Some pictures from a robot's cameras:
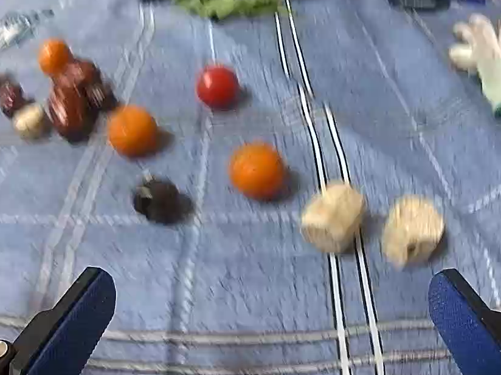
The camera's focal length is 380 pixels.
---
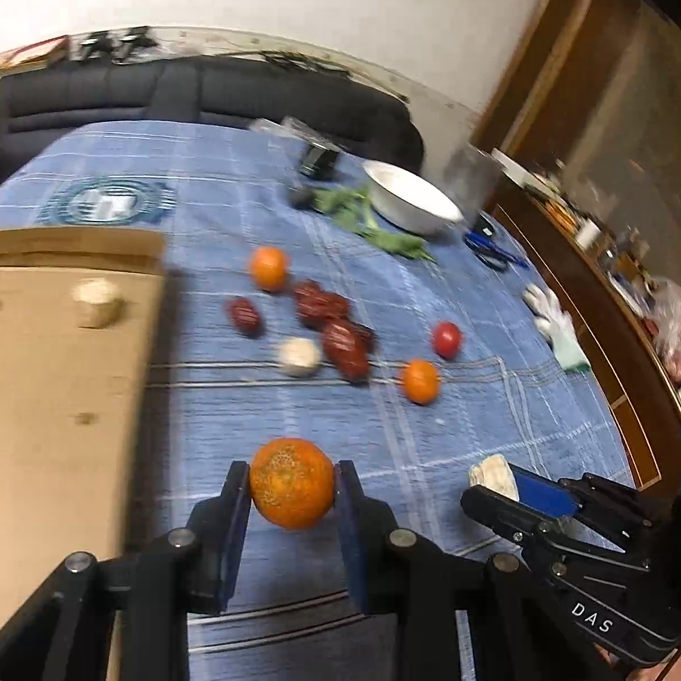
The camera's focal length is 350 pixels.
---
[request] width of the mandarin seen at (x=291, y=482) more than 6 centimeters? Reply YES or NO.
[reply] NO
